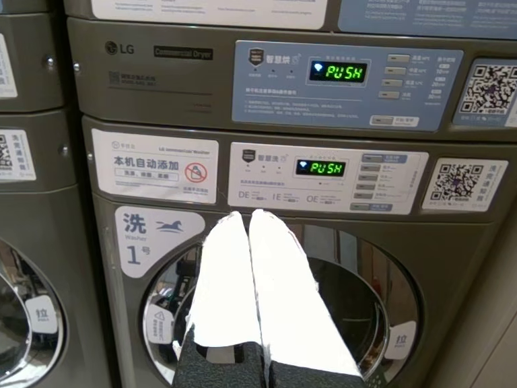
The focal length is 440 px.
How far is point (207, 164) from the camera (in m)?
0.652
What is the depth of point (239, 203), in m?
0.680
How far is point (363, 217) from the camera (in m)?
0.688
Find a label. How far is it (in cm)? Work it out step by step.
Position in the image: (151, 167)
Edge pixels: (95, 161), (216, 173)
Size in pixels = sqrt((216 - 95)^2 + (173 - 161)^2) = 122 px
Physical size: about 19.0 cm
Depth = focal length * physical size / size in pixels = 440 * 19.0 / 122 = 68.5 cm
